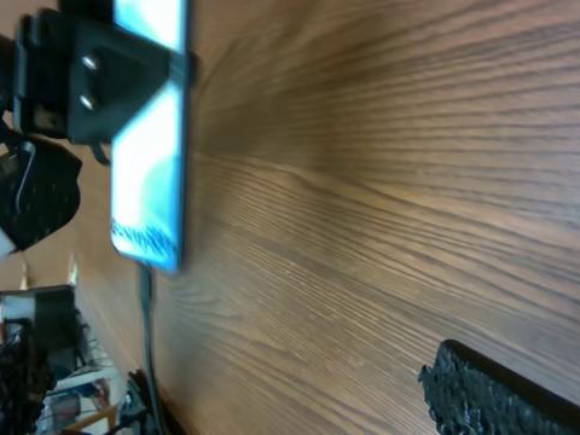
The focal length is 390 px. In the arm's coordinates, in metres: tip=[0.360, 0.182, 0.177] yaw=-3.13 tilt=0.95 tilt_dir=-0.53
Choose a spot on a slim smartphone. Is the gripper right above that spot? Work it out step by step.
Slim smartphone: pixel (150, 143)
Going straight down, the gripper lands at: (511, 280)
Offset right in the image ≈ -0.099 m
Offset up in the image ≈ 0.069 m
Image right, in the arm's axes = (cos(yaw), sin(yaw)) = (cos(-3.13), sin(-3.13)) = (-1.000, -0.012)
Image up, in the arm's axes = (-sin(yaw), cos(yaw)) = (0.012, -1.000)
Move = offset right × image right + offset up × image up = -0.099 × (-1.000, -0.012) + 0.069 × (0.012, -1.000) = (0.100, -0.068) m
New position = tip + move = (0.360, 0.182) + (0.100, -0.068) = (0.460, 0.114) m
Distance to move = √(0.100² + (-0.068)²) = 0.121 m
Lined up (within 0.02 m)? 0.121 ≥ 0.02, so no
